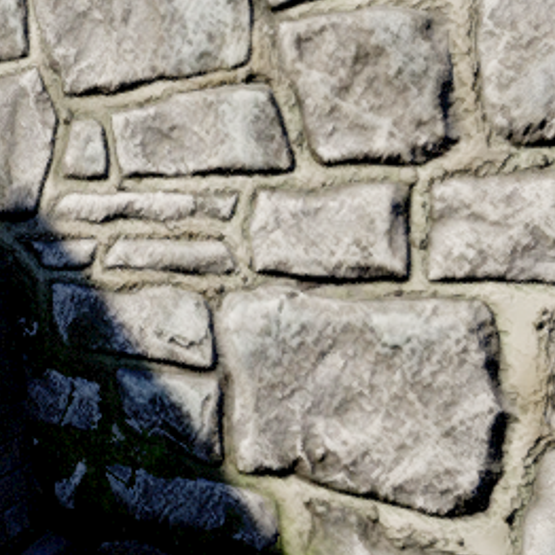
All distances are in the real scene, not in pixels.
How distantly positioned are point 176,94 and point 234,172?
1.01 ft

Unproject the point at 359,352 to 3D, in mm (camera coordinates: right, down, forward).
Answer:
(215, 182, 1951)

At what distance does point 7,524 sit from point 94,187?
1.34 meters

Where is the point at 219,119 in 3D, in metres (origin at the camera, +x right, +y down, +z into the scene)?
(-0.17, -0.47, 1.95)

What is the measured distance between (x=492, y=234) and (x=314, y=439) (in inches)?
31.8

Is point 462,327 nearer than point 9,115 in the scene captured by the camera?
Yes

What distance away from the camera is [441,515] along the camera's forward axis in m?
1.97

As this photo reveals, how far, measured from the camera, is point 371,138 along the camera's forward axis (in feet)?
5.75

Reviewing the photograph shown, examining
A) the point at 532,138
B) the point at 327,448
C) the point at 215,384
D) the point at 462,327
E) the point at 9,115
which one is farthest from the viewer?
the point at 9,115

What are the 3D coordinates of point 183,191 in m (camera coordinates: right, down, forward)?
(-0.30, -0.28, 2.09)

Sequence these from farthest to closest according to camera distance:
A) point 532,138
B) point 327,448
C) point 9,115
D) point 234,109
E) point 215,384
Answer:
point 9,115 > point 215,384 > point 327,448 > point 234,109 > point 532,138

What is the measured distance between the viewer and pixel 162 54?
1.99 meters

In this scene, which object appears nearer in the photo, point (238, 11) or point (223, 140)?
point (238, 11)

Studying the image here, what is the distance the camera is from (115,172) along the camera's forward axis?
2200 millimetres

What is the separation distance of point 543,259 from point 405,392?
0.52 m

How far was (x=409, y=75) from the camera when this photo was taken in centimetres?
166

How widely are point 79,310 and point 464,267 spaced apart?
1367 mm

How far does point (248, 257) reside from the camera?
204 centimetres

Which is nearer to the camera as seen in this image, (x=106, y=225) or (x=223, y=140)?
(x=223, y=140)

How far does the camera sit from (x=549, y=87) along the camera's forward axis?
5.00ft

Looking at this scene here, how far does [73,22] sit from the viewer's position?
2119 millimetres

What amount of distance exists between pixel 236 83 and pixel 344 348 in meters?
0.80

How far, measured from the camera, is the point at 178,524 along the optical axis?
8.06 ft
